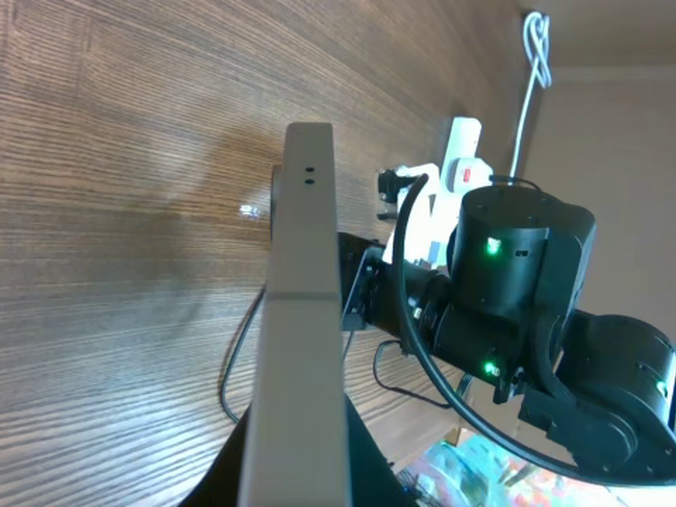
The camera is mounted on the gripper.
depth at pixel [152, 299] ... 303 mm
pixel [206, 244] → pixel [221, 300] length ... 51 mm
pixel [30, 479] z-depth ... 260 mm
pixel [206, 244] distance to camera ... 331 mm
